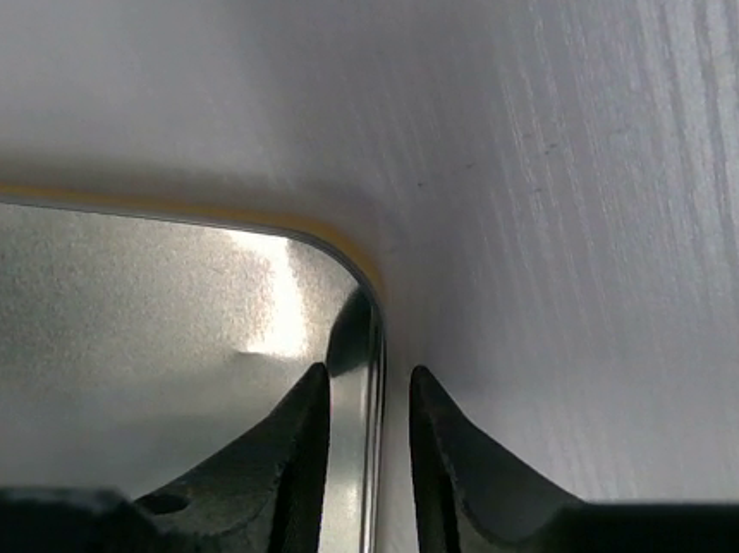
What is the depth value of the point at column 43, row 318?
A) 0.281 m
B) 0.161 m
C) 0.092 m
B)
Any idea how far the point at column 643, row 272 is from the point at column 643, row 246?
0.005 m.
Looking at this photo, would you say the point at column 643, row 246 is nearer to the camera than the point at column 368, row 517?
A) Yes
B) No
A)
If you measured straight from the point at column 274, row 258 to the point at column 43, row 318 with a ruler, what would you get?
A) 0.062 m
B) 0.039 m
A)
depth of the point at column 466, row 157
A) 0.126 m
B) 0.059 m
A)
Please tell me whether the point at column 274, row 258 or the point at column 26, row 411 is farther from the camera.
A) the point at column 26, row 411
B) the point at column 274, row 258
A)
In this image, is the point at column 643, row 272 over 0.3 m away from the camera?
A) Yes
B) No
B)
